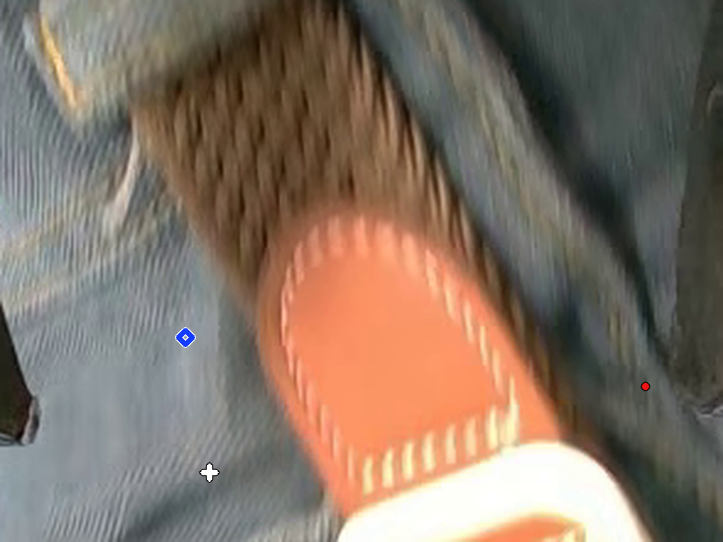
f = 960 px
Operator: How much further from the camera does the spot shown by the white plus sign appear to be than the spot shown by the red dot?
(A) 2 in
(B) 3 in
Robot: A
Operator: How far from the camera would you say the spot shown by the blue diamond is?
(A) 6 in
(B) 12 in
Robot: A
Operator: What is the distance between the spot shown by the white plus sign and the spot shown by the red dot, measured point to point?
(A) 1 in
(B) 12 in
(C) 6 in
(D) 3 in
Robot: D
